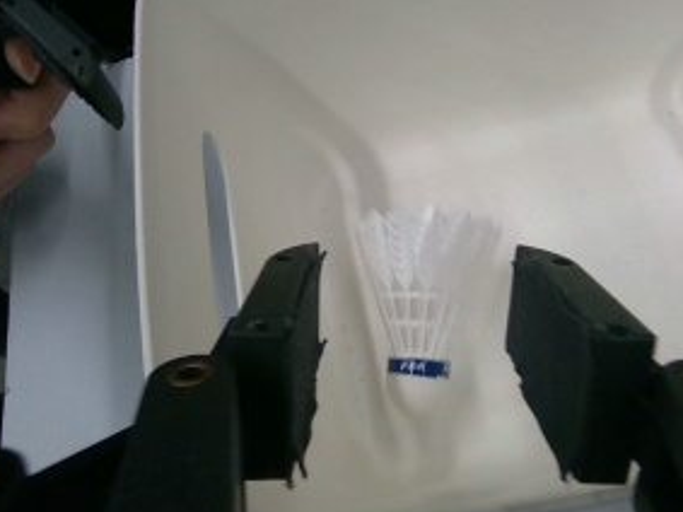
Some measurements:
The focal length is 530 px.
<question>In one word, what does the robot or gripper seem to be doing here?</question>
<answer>Grasping</answer>
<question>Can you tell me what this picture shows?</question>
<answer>A dark two-jawed gripper is open over a white shuttlecock with a blue band, lying in a pale bin.</answer>
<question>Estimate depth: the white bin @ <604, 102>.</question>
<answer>about 26.8 centimeters</answer>
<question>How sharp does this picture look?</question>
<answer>Slightly soft and blurry</answer>
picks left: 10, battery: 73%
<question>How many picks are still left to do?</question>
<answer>10 picks</answer>
